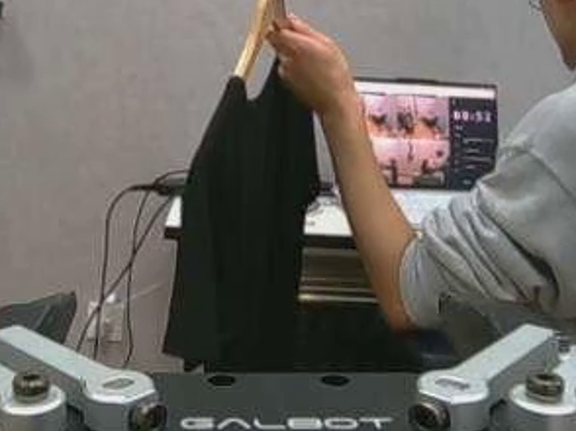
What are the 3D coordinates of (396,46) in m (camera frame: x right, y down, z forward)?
(0.249, -0.391, 1.760)

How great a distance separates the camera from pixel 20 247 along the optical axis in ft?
5.821

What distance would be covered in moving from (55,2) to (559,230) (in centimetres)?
128.8

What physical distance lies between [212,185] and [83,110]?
1012 millimetres

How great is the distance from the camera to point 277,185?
94.8 centimetres

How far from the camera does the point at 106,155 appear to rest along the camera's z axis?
1749mm

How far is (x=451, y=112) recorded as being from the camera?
1.617 meters

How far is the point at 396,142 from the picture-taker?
5.214 feet

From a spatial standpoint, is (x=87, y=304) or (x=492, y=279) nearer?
(x=492, y=279)

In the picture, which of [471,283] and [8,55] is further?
[8,55]

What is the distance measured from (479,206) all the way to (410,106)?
2.618 ft

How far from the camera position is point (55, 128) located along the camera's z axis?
172.7cm

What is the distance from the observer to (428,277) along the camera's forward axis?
86.6 cm

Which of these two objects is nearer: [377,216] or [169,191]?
[377,216]

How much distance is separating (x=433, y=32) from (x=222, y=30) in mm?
485

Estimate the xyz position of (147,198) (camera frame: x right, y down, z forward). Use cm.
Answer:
(-32.5, -4.0, 177.1)

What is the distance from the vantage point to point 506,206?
31.89 inches

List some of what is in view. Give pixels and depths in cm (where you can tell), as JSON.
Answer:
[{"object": "garment", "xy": [241, 222], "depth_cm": 88.3}, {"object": "desk", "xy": [336, 222]}]
